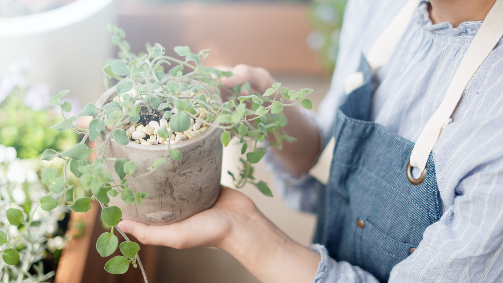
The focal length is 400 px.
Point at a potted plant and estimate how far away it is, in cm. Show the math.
Pixel: (165, 141)
Edge pixels: (66, 199), (308, 88)
Apparent span = √((308 - 66)² + (199 - 88)²) = 266 px
Physical span ≈ 26.2 cm
Depth = focal length × physical span / apparent span = 400 × 26.2 / 266 = 39.4 cm
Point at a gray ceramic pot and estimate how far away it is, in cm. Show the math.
Pixel: (170, 176)
Edge pixels: (108, 164), (219, 186)
Apparent span = √((219 - 108)² + (186 - 164)²) = 113 px
Physical span ≈ 11.4 cm
Depth = focal length × physical span / apparent span = 400 × 11.4 / 113 = 40.4 cm
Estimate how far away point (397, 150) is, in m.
0.466
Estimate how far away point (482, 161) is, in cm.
37.0
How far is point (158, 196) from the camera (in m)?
0.405
